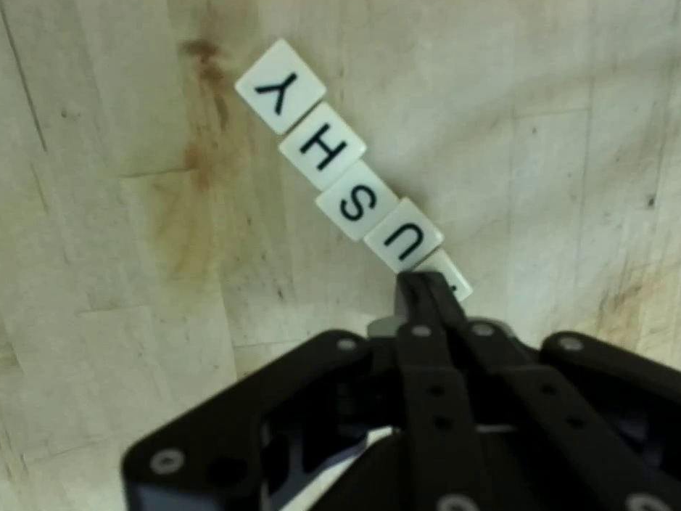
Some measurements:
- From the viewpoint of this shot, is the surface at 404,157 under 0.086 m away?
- no
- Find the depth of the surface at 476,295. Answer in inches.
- approx. 7.0 in
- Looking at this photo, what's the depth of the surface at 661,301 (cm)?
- approx. 18.6 cm
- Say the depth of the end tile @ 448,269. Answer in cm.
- approx. 17.2 cm
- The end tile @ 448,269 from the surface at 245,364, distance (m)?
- approx. 0.075 m
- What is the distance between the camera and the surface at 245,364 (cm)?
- approx. 17.9 cm
